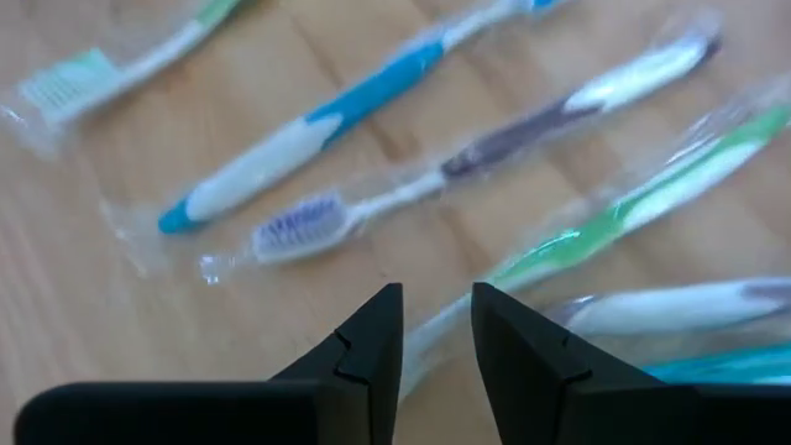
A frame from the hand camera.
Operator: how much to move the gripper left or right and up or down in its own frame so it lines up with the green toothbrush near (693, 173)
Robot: right: 0.086 m, then up: 0.028 m
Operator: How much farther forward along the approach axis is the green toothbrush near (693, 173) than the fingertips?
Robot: 0.031 m
